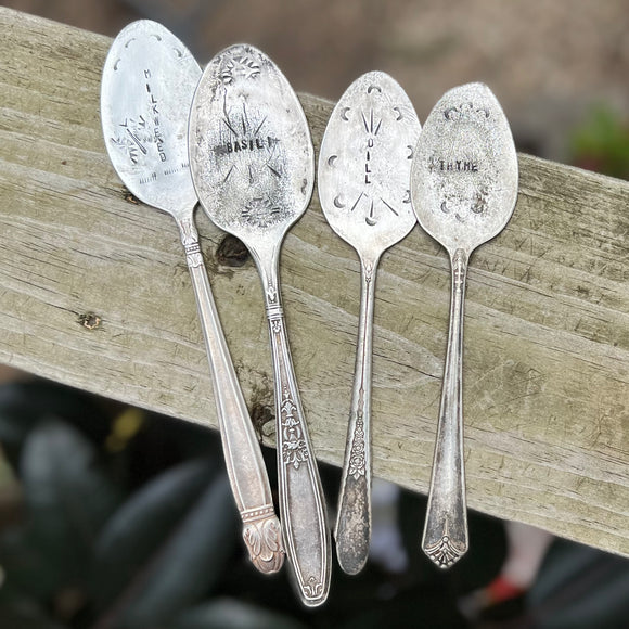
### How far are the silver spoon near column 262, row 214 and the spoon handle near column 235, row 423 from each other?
~0.063 m

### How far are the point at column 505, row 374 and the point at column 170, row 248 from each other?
~0.106 m

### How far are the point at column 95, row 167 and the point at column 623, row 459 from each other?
~0.178 m

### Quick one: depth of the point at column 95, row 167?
~0.315 m

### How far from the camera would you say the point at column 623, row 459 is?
~0.301 m

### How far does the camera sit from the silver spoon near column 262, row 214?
~0.311 m

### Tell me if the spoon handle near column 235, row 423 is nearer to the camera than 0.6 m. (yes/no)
Yes

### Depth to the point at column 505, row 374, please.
~0.305 m

